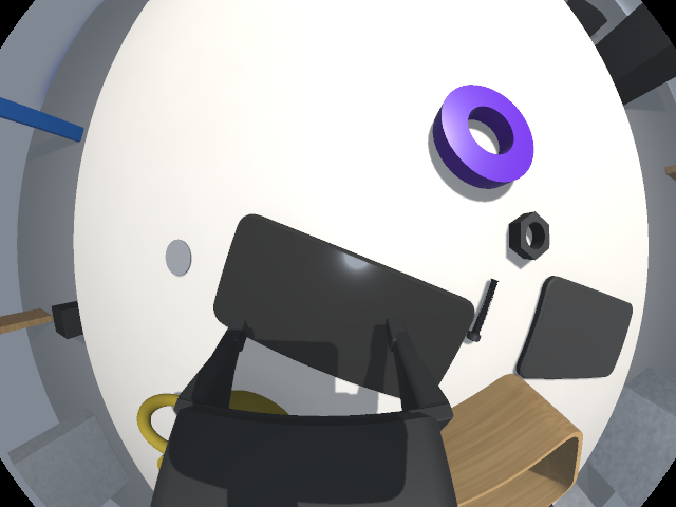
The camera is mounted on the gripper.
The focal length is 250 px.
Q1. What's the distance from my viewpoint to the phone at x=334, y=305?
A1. Roughly 0.132 metres.

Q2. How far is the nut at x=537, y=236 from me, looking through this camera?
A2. Roughly 0.122 metres.

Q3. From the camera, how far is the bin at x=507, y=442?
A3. Roughly 0.081 metres.

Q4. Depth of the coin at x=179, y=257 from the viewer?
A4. Roughly 0.148 metres.

